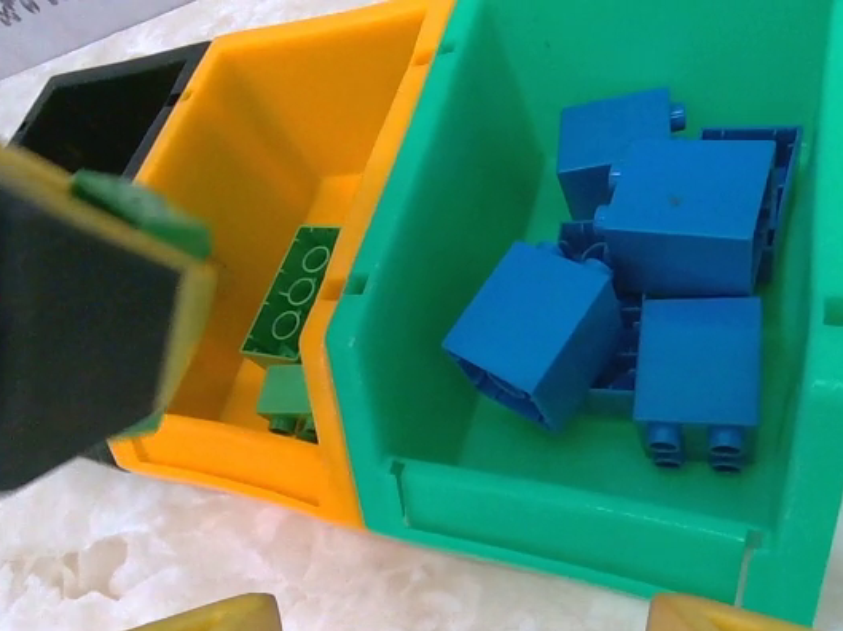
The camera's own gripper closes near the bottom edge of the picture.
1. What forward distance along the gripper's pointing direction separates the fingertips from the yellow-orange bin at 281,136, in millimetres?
I'd say 244 mm.
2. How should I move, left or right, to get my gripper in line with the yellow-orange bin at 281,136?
Left!
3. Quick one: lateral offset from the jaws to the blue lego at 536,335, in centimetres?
Just about 1.9 cm right.
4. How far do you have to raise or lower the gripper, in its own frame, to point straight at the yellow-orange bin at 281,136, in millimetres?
The up/down move of the end effector in its own frame that lines it up with the yellow-orange bin at 281,136 is 52 mm up.
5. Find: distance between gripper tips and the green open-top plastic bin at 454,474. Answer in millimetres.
Looks like 79 mm.
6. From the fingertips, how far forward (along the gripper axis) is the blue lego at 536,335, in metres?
The blue lego at 536,335: 0.086 m.
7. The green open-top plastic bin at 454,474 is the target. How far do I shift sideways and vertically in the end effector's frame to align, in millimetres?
Move the gripper 2 mm left and 23 mm down.
